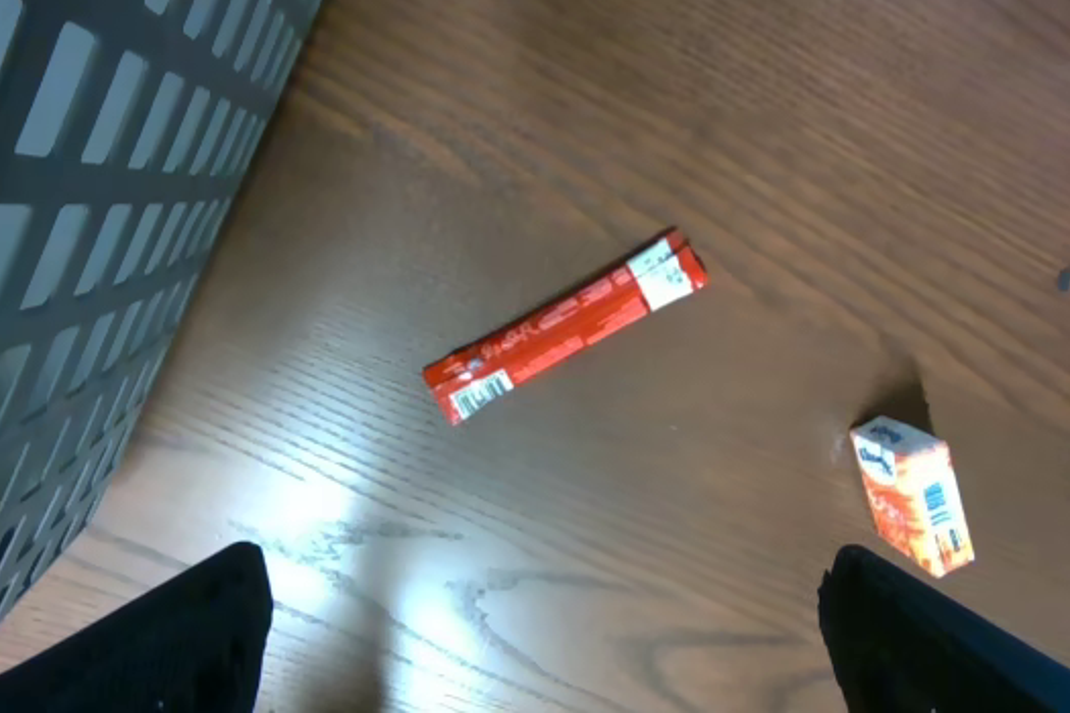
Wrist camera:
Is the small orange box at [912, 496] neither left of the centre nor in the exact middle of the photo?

Yes.

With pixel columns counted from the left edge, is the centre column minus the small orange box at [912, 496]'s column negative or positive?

Negative.

